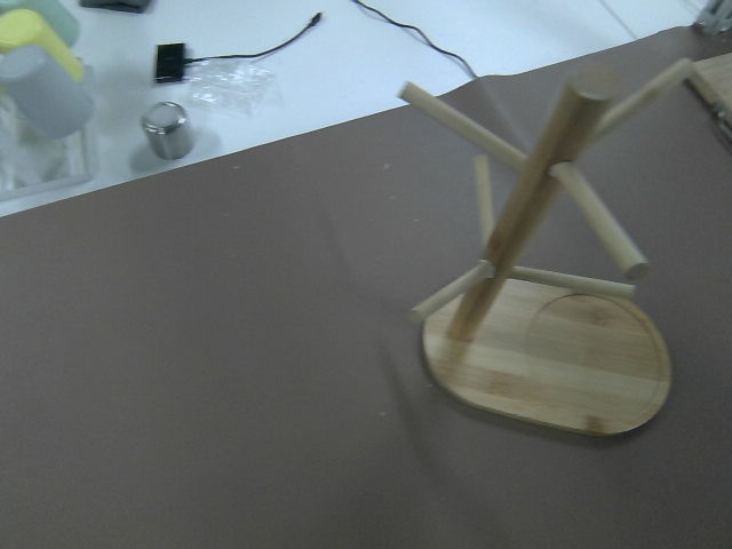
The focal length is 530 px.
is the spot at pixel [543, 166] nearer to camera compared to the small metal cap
Yes

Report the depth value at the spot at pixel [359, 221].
About 54.8 centimetres

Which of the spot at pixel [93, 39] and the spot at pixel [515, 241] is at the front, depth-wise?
The spot at pixel [515, 241]

